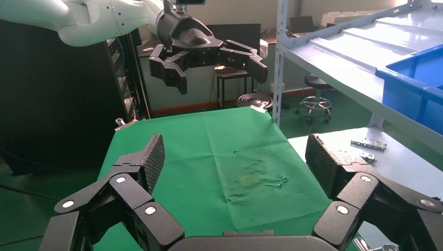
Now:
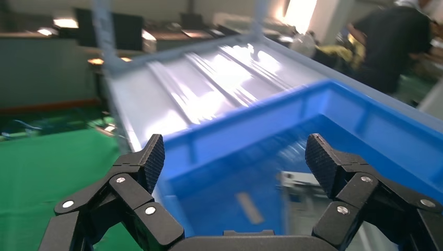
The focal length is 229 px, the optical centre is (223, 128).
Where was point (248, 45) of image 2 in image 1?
[408, 14]
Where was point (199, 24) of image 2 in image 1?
[308, 26]
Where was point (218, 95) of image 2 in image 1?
[397, 53]
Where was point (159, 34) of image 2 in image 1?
[269, 39]
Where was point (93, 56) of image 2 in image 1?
[215, 64]
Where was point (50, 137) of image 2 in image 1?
[219, 111]
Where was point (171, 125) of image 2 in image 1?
[363, 74]
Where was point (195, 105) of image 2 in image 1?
[377, 60]
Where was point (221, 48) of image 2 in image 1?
[379, 20]
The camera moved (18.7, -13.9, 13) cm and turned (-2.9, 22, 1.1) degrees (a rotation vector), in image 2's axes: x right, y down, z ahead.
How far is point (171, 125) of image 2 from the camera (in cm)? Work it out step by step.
Match in image 1: (363, 74)
Lens distortion: small
With the camera's turn undone = (363, 74) rotated by (2.9, -22, -1.1) degrees = (261, 68)
Shift in x = 261 - 171 = 90 px
Pixels from centre = 261 - 223 = 38 px
Depth = (focal length * move right - pixels from centre * move ahead) / shift = (229 * 18.7 - 38 * 13) / 90 = (4282.3 - 494) / 90 = 3788.3 / 90 = 42.1 cm
